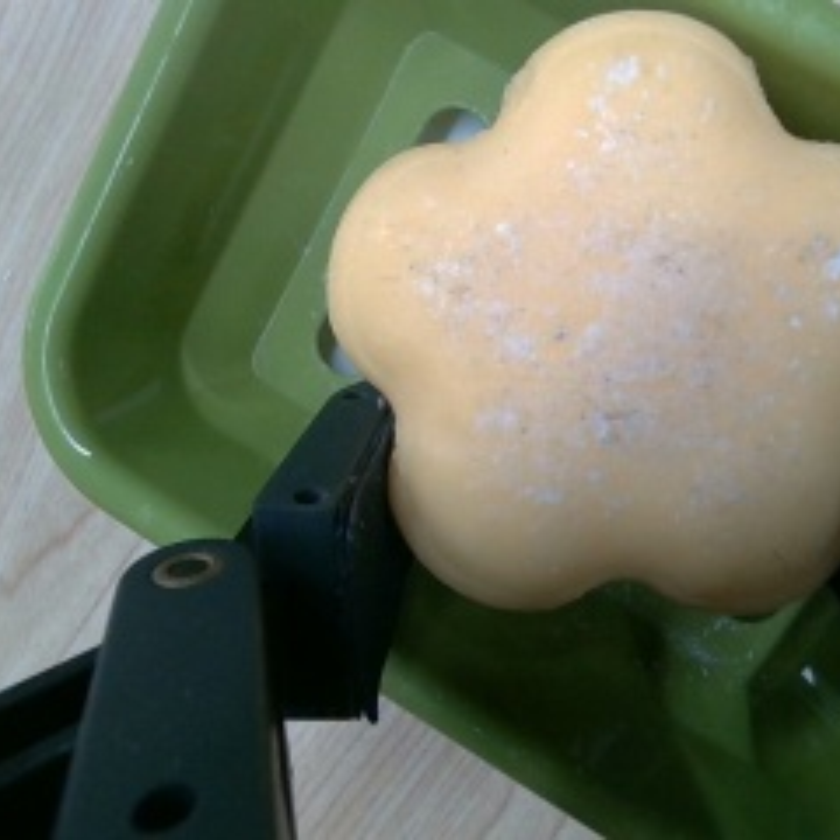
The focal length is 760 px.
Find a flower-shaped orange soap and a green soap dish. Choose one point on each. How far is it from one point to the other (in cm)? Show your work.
Flower-shaped orange soap: at (642, 278), depth ≈ 6.1 cm
Green soap dish: at (691, 726), depth ≈ 10.1 cm
Gap across the image ≈ 5.4 cm
Depth gap = 10.1 − 6.1 = 4.0 cm
Distance = √(gap across the image² + depth gap²) = √(5.4² + 4.0²) = 6.7 cm
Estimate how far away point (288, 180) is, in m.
0.104
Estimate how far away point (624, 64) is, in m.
0.062
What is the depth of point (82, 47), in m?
0.124
